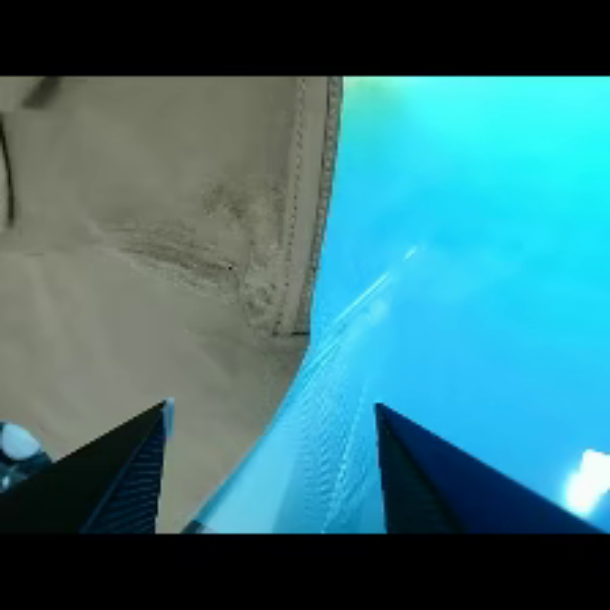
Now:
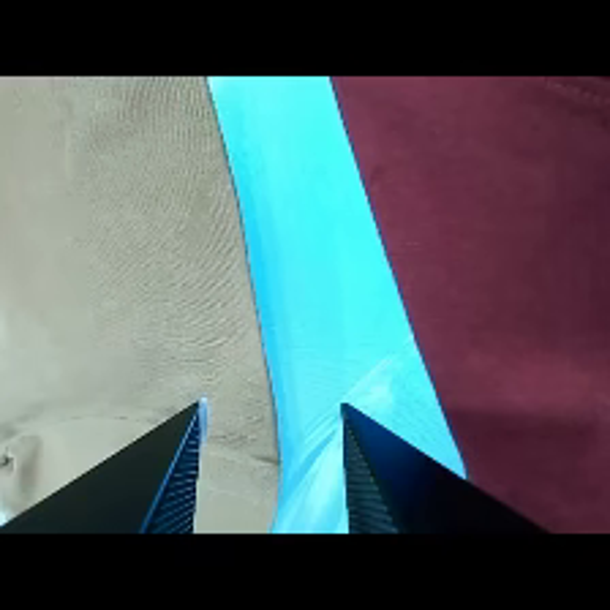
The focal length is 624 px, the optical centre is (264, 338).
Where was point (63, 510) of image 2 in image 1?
on the gripper
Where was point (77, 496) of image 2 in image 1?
on the gripper
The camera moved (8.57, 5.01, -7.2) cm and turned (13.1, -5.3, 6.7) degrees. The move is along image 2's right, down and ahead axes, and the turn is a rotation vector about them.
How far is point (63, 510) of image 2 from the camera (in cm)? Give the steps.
Match in image 1: it moves with the camera, so can't triangulate
Depth by eye ≈ 14.0 cm
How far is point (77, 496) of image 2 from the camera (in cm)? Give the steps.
Match in image 1: it moves with the camera, so can't triangulate
Depth by eye ≈ 14.6 cm
